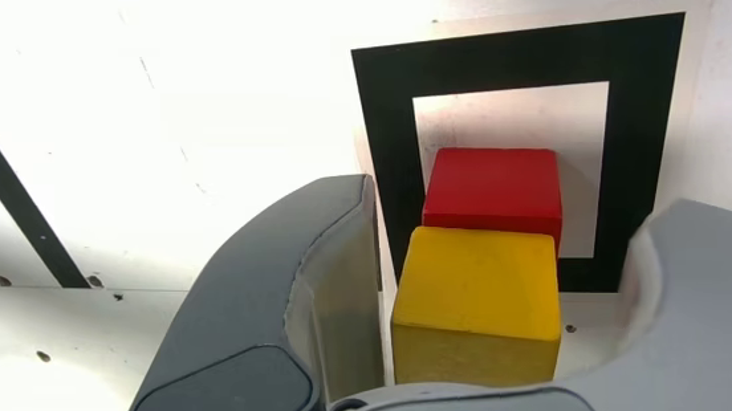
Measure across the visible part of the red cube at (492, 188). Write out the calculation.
True size: about 4.1 cm
Edge pixels: (432, 176), (560, 203)
Size in pixels = sqrt((560 - 432)^2 + (203 - 176)^2) = 131 px
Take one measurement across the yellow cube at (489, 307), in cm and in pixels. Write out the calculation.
True size: about 3.9 cm
Edge pixels: (396, 304), (559, 310)
Size in pixels = sqrt((559 - 396)^2 + (310 - 304)^2) = 163 px
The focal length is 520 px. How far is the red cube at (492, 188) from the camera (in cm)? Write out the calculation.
Depth = focal length * true size / size in pixels = 520 * 4.1 / 131 = 16.3 cm
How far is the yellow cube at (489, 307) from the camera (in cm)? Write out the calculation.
Depth = focal length * true size / size in pixels = 520 * 3.9 / 163 = 12.4 cm
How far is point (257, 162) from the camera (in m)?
0.20
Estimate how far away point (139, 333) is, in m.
0.29
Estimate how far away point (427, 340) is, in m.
0.12
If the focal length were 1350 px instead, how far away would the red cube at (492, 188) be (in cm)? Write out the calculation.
Depth = focal length * true size / size in pixels = 1350 * 4.1 / 131 = 42.3 cm
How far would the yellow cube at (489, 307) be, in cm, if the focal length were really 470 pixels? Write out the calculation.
Depth = focal length * true size / size in pixels = 470 * 3.9 / 163 = 11.2 cm
